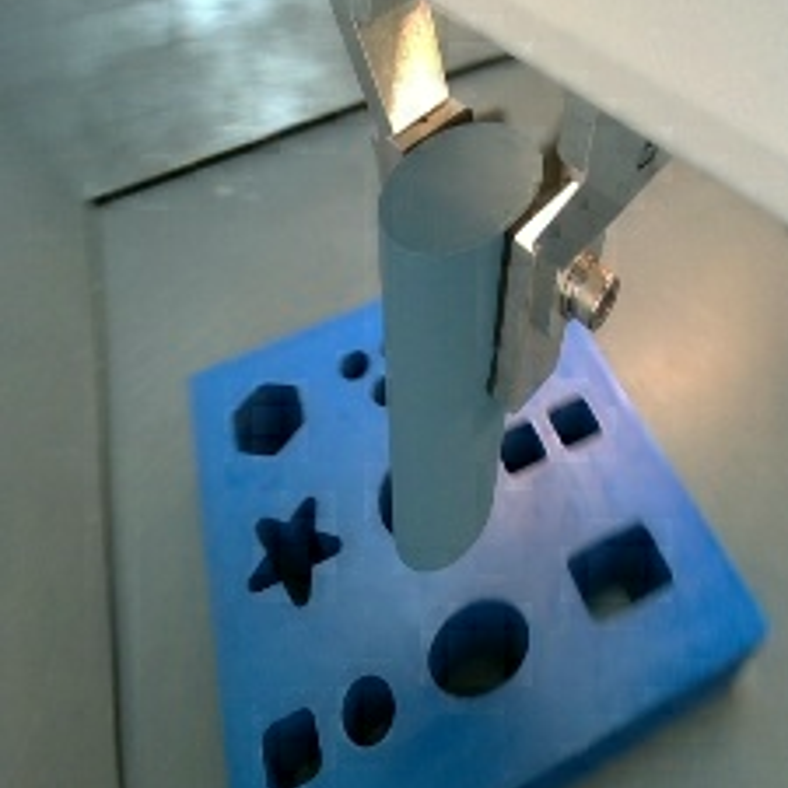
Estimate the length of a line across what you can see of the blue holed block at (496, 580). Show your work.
Real size ≈ 23.8 cm
Endpoints: (215, 609), (727, 557)
Size in the image = √((727 - 215)² + (609 - 557)²) = 515 px
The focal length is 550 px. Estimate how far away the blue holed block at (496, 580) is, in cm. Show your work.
Distance = focal length × real size / size in the image = 550 × 23.8 / 515 = 25.4 cm
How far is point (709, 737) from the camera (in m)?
0.262
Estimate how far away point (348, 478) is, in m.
0.286
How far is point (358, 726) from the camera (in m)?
0.246
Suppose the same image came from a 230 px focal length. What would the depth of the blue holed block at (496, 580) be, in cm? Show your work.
Distance = focal length × real size / size in the image = 230 × 23.8 / 515 = 10.6 cm
